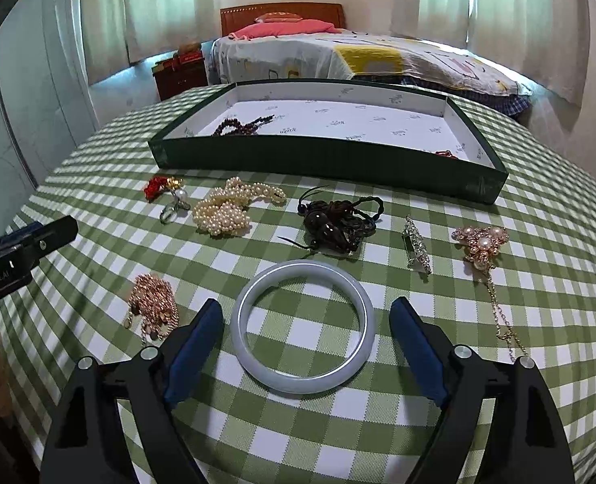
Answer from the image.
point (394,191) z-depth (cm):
18.1
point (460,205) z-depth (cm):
16.8
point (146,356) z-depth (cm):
6.7
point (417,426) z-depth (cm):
7.8
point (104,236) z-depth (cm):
17.0
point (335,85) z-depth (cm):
30.6
